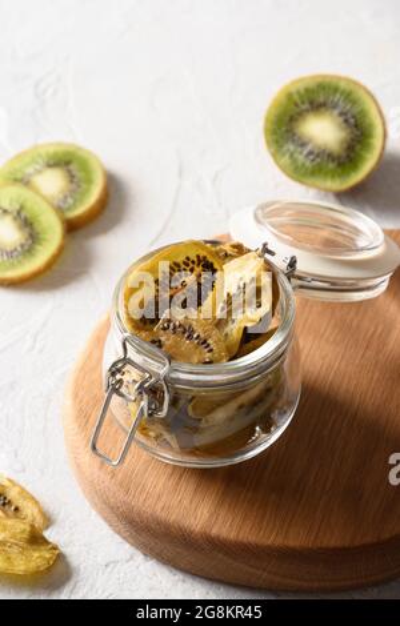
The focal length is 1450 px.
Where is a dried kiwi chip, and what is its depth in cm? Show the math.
Position in the image: (236, 295)
Edge pixels: (231, 357), (255, 252)
Size in pixels = √((255 - 231)² + (357 - 252)²) = 108 px
Real size ≈ 4.2 cm
Distance from the camera = focal length × real size / size in pixels = 1450 × 4.2 / 108 = 56.4 cm
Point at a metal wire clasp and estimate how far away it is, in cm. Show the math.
Position in the image: (131, 396)
Edge pixels: (107, 464), (166, 357)
Size in pixels = √((166 - 107)² + (464 - 357)²) = 122 px
Real size ≈ 4.7 cm
Distance from the camera = focal length × real size / size in pixels = 1450 × 4.7 / 122 = 55.9 cm
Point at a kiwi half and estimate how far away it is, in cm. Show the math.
Position in the image: (326, 132)
Edge pixels: (270, 107), (380, 156)
Size in pixels = √((380 - 270)² + (156 - 107)²) = 120 px
Real size ≈ 6.5 cm
Distance from the camera = focal length × real size / size in pixels = 1450 × 6.5 / 120 = 78.5 cm
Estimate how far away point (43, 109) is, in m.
0.82
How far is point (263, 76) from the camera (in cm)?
85.1
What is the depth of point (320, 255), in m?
0.63
